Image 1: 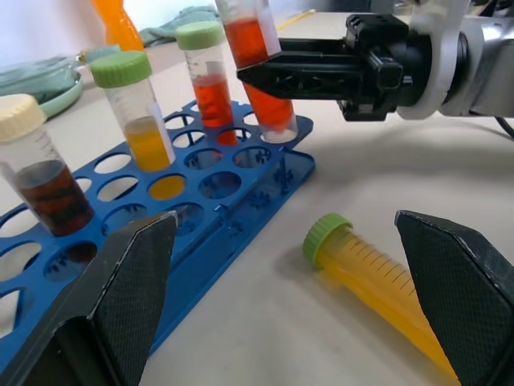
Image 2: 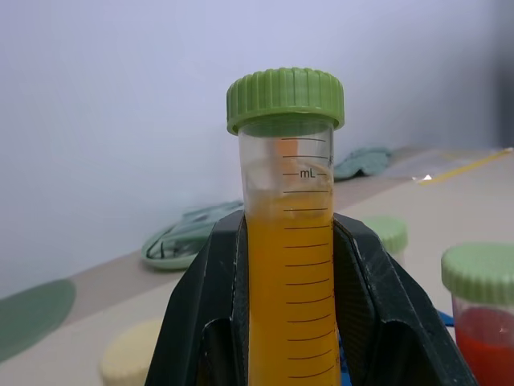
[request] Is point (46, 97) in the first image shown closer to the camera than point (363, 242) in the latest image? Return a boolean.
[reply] False
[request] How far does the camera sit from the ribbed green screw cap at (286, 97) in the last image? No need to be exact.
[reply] About 76mm.
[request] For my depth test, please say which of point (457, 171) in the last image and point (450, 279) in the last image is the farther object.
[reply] Point (457, 171) in the last image.
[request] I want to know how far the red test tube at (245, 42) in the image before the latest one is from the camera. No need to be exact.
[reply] About 186mm.
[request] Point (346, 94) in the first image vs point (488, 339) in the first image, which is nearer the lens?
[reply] Point (488, 339) in the first image.
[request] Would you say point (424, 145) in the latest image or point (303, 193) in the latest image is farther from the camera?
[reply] Point (424, 145) in the latest image.
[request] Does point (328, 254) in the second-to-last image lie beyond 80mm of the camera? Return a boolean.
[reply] True
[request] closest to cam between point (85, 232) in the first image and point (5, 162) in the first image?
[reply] Point (5, 162) in the first image.
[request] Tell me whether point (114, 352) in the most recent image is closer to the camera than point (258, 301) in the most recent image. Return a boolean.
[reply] False
